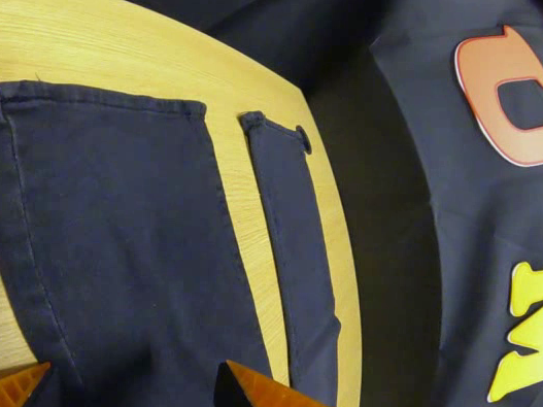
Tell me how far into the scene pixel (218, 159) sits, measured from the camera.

28.2 cm

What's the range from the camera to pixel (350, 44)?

60.1 cm

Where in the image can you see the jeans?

(120, 276)

